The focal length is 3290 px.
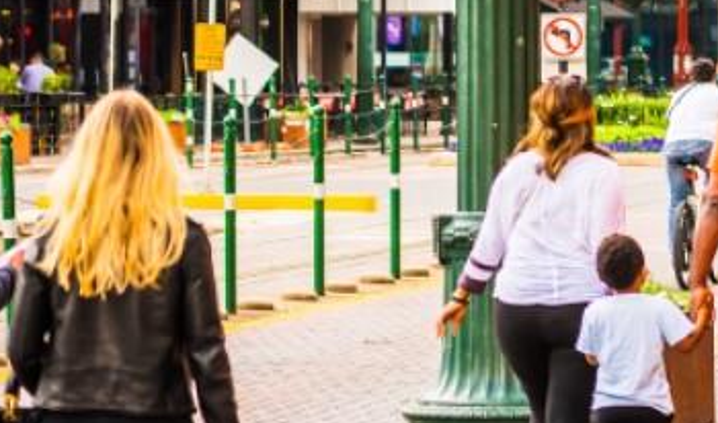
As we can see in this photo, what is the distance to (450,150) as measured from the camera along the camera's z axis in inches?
2012

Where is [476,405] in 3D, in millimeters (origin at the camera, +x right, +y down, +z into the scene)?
(437, 718, 12171)

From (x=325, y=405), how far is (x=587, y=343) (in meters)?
5.97

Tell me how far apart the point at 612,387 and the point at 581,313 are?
1.00 feet

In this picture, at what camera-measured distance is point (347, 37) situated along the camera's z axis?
71930mm

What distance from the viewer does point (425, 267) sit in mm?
25514

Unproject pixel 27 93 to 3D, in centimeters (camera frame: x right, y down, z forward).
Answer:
(-481, -171, 4778)

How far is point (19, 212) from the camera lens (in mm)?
29524

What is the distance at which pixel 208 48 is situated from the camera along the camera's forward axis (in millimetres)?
33789

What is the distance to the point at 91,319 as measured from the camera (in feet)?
24.7

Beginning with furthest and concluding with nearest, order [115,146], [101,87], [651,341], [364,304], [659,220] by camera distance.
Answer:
[101,87], [659,220], [364,304], [651,341], [115,146]

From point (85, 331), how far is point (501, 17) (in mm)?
4953

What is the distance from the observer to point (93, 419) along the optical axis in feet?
24.6

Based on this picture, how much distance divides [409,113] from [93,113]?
54.8m

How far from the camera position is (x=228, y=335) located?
19962 millimetres

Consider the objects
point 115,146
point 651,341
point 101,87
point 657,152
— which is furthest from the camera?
point 101,87

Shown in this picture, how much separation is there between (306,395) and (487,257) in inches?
234

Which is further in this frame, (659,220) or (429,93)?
(429,93)

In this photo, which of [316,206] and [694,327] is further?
[316,206]

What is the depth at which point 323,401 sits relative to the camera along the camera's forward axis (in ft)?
53.8

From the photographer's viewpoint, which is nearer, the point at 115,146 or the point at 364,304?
the point at 115,146

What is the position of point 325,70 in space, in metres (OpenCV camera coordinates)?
(-0.74, -3.06, 71.50)

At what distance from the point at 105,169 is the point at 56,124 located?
136 ft
